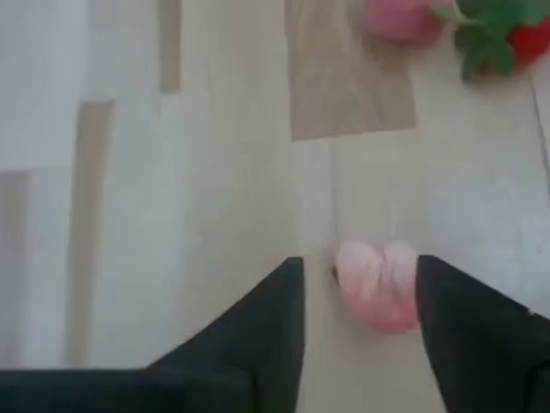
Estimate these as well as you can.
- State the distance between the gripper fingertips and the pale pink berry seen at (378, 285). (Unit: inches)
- Looks like 1.1 in.
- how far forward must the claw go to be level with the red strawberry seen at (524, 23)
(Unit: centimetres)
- 5.8 cm from the fingertips.
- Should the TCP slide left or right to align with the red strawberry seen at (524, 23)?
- Right, that's it.
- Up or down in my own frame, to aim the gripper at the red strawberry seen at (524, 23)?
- The gripper should go up.
